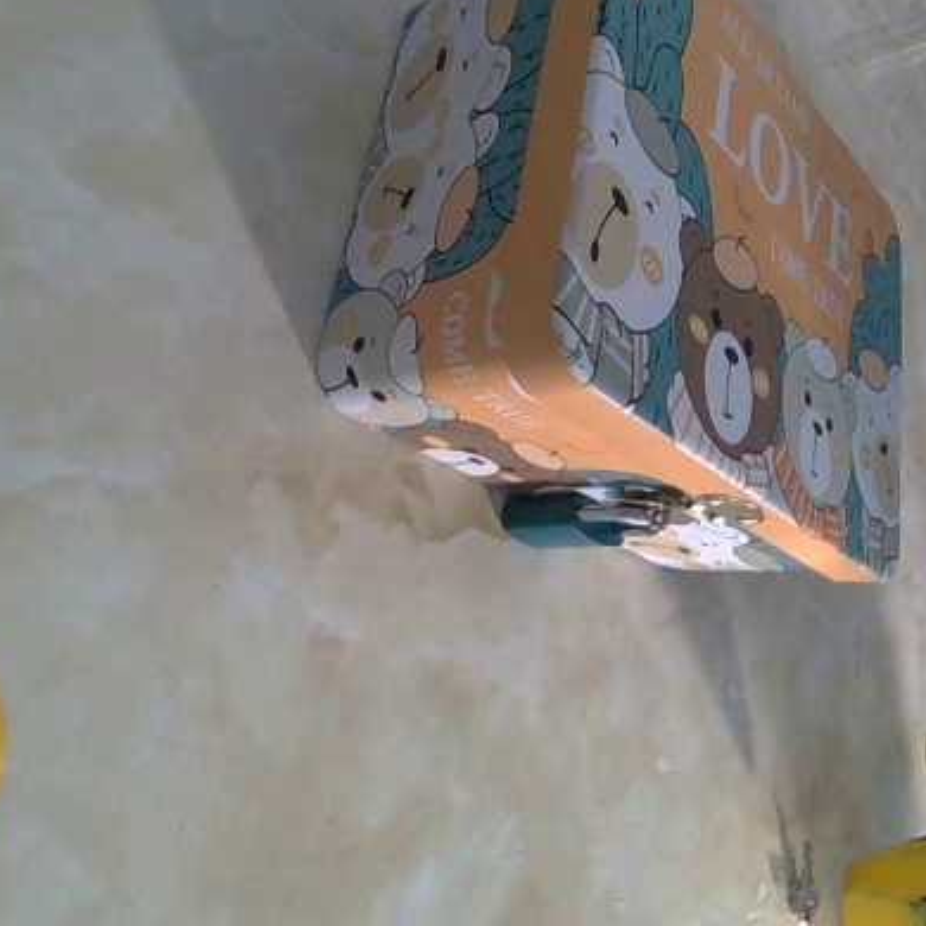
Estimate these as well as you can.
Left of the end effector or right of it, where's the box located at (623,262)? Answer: Right.
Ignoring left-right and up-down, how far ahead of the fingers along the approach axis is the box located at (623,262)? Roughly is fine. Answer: ~11 cm.
